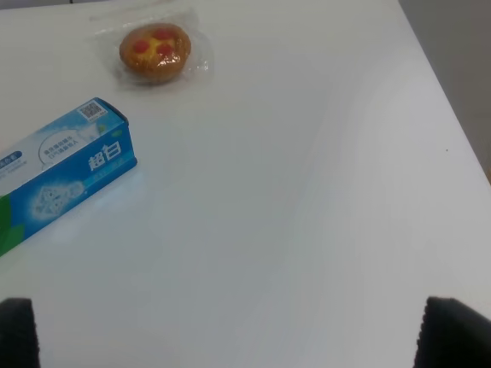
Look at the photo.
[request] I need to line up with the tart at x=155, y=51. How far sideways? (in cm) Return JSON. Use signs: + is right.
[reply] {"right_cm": -6.3}
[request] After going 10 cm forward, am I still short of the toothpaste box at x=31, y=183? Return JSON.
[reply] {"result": true}
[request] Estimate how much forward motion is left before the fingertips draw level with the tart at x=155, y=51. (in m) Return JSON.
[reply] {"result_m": 0.440}
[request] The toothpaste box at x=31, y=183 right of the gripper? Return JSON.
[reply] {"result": false}
